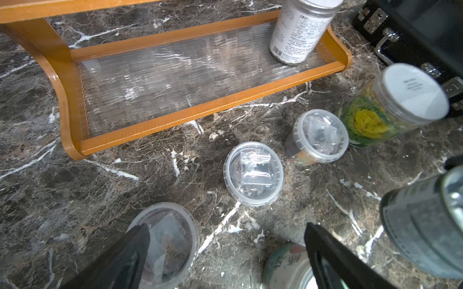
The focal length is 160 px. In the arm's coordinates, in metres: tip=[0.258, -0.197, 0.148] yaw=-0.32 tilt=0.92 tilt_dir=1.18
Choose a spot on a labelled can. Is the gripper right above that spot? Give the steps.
Labelled can: at (306, 17)
Going straight down, the gripper lands at: (217, 226)
Error right in the image ~ 0.116 m
Error up in the image ~ 0.254 m
Image right, in the arm's axes = (cos(yaw), sin(yaw)) = (cos(-0.32), sin(-0.32)) = (0.949, -0.315)
Image up, in the arm's axes = (-sin(yaw), cos(yaw)) = (0.315, 0.949)
Move = error right * image right + error up * image up = 0.116 * (0.949, -0.315) + 0.254 * (0.315, 0.949) = (0.190, 0.205) m
New position = tip + move = (0.258, -0.197) + (0.190, 0.205) = (0.448, 0.008) m
Distance to move = sqrt(0.190**2 + 0.205**2) = 0.280 m
Lined up (within 0.02 m)? 0.280 >= 0.02, so no
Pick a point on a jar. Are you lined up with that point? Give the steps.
Jar: at (402, 100)
Going straight down, the gripper lands at: (217, 226)
Error right in the image ~ 0.220 m
Error up in the image ~ 0.131 m
Image right, in the arm's axes = (cos(yaw), sin(yaw)) = (cos(-0.32), sin(-0.32)) = (0.949, -0.315)
Image up, in the arm's axes = (-sin(yaw), cos(yaw)) = (0.315, 0.949)
Move = error right * image right + error up * image up = 0.220 * (0.949, -0.315) + 0.131 * (0.315, 0.949) = (0.250, 0.055) m
New position = tip + move = (0.258, -0.197) + (0.250, 0.055) = (0.508, -0.142) m
Distance to move = sqrt(0.250**2 + 0.055**2) = 0.256 m
Lined up (within 0.02 m)? 0.256 >= 0.02, so no
